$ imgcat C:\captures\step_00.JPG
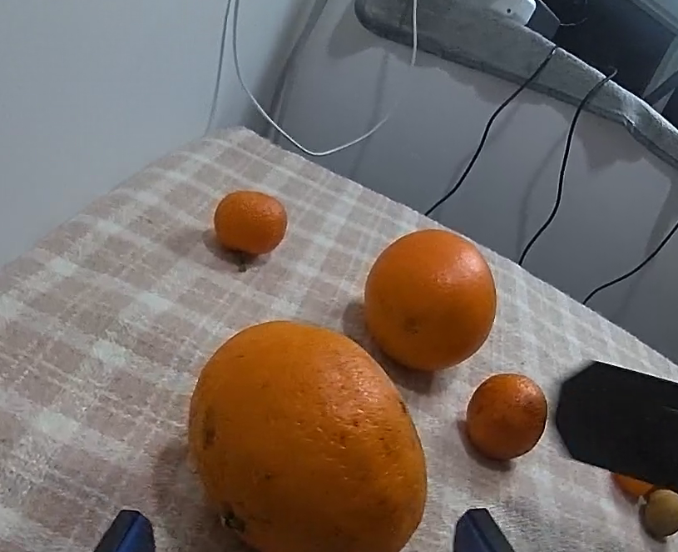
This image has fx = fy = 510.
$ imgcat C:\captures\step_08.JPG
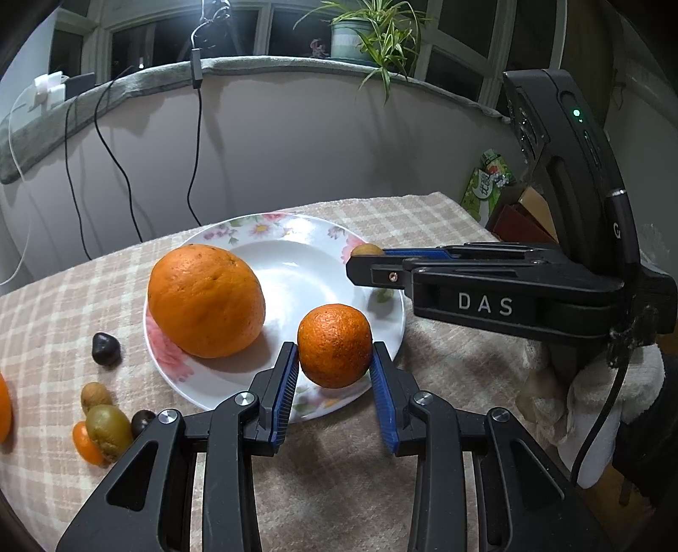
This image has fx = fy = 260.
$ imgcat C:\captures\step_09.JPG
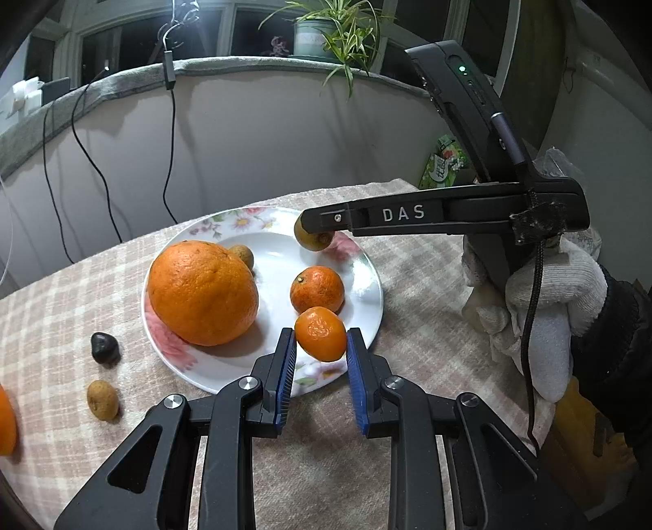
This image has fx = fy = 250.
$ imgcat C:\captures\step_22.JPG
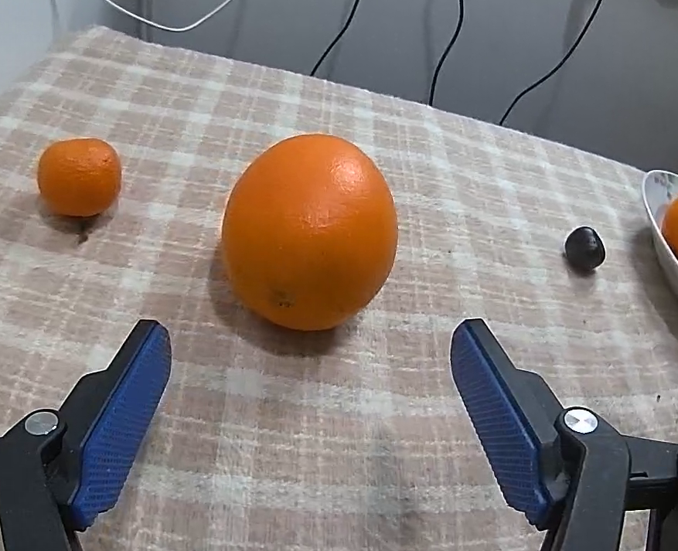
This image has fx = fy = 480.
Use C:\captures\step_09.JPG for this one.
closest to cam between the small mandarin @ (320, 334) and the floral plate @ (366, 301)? The small mandarin.
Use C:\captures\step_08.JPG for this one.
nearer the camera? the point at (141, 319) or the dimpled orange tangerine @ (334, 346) The dimpled orange tangerine @ (334, 346).
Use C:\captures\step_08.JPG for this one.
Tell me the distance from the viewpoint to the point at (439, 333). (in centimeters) About 20.0 cm.
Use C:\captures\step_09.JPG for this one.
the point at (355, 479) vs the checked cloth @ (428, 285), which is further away The checked cloth @ (428, 285).
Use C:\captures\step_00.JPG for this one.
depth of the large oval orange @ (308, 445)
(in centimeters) About 10.7 cm.
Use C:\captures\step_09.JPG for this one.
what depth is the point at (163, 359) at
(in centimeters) About 11.7 cm.
